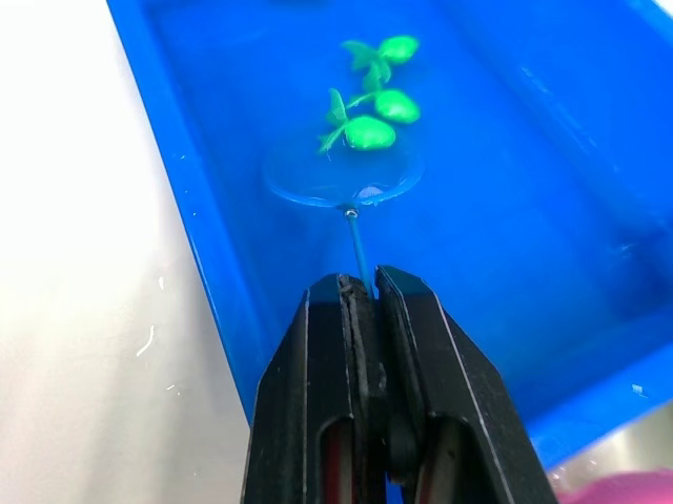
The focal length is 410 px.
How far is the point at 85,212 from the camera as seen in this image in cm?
21.7

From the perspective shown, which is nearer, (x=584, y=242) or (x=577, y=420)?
(x=577, y=420)

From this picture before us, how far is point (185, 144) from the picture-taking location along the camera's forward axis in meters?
0.14

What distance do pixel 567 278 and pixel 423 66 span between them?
14.4cm

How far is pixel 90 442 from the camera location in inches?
6.83

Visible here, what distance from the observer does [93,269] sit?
0.670ft

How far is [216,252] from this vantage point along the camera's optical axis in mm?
120

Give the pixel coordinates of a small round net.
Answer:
[346,182]

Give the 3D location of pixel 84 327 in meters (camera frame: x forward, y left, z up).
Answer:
(0.193, 0.117, -0.036)

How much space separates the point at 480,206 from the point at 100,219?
19.6cm

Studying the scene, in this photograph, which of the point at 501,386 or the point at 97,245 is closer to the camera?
the point at 501,386

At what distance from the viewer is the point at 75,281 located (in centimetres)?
20.1

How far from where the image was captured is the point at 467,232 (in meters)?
0.20

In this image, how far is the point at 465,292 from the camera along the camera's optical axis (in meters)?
0.19

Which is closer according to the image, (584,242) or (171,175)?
(171,175)

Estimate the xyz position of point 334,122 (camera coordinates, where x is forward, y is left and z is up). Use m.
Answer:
(0.214, 0.000, 0.066)

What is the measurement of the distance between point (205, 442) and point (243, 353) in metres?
0.09
